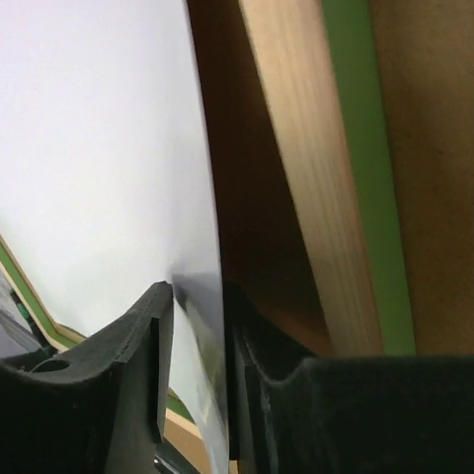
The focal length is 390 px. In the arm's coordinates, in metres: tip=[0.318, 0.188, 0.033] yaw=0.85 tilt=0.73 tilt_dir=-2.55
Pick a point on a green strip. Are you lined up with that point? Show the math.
Green strip: pixel (347, 19)
Where the gripper would land, going straight down: (197, 290)
Gap right in the picture ~ 0.038 m
Gap up in the picture ~ 0.096 m
Picture right, in the arm's axes = (cos(yaw), sin(yaw)) = (cos(0.85), sin(0.85)) = (0.660, 0.751)
Picture up, in the arm's axes = (-sin(yaw), cos(yaw)) = (-0.751, 0.660)
Move = gap right * picture right + gap up * picture up = 0.038 * (0.660, 0.751) + 0.096 * (-0.751, 0.660) = (-0.047, 0.092) m
Target = tip + move = (0.318, 0.188) + (-0.047, 0.092) = (0.271, 0.280) m
Distance to move = sqrt((-0.047)**2 + 0.092**2) = 0.103 m
Lined up (within 0.02 m)? 0.103 >= 0.02, so no
